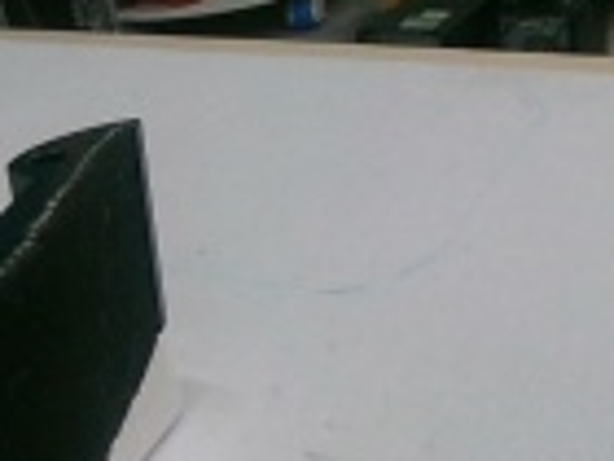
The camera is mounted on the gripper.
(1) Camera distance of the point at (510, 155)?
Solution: Roughly 13.9 in
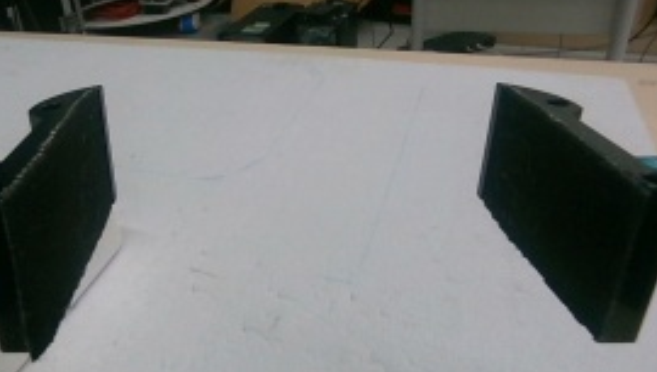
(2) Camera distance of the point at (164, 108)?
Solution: Roughly 14.0 in
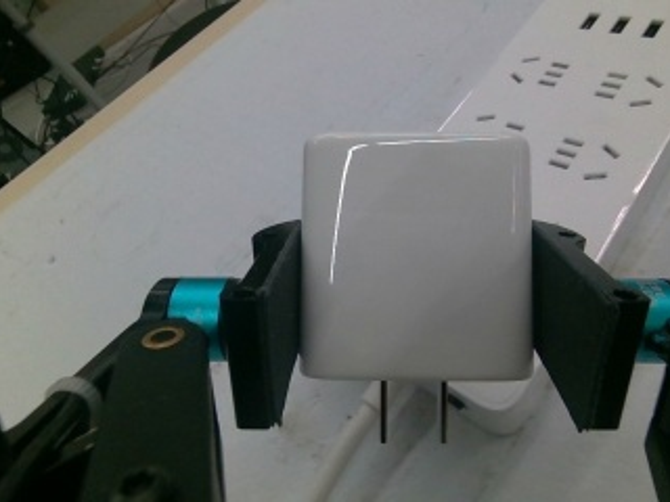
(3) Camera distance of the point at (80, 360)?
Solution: Roughly 9.4 in
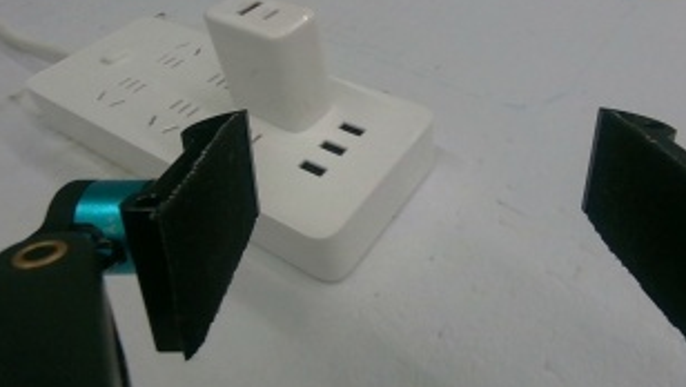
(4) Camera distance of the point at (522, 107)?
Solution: Roughly 10.2 in
